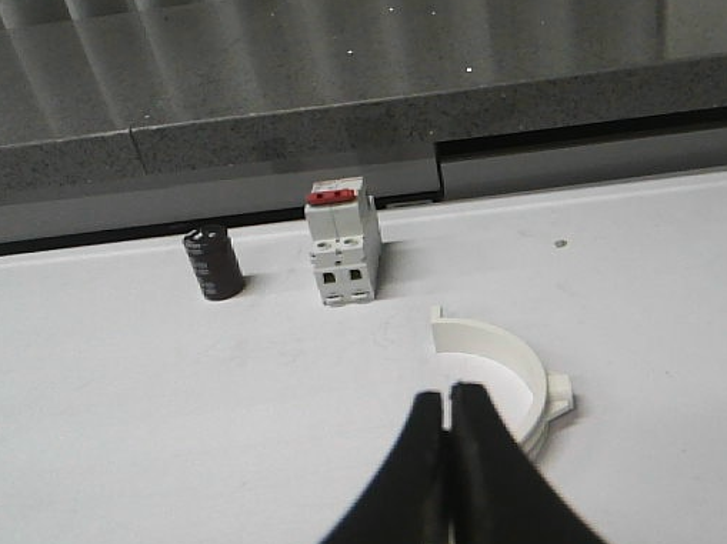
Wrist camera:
Tap the black cylinder near (213, 264) on its right side, camera view. Does the black cylinder near (213, 264) end up closer or farther, relative to the red switch? Format: JSON
Answer: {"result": "farther"}
If you numbered the black cylinder near (213, 264) and the red switch from right to left, which would get number 1: the red switch or the black cylinder near (213, 264)? Format: JSON
Answer: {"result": "the red switch"}
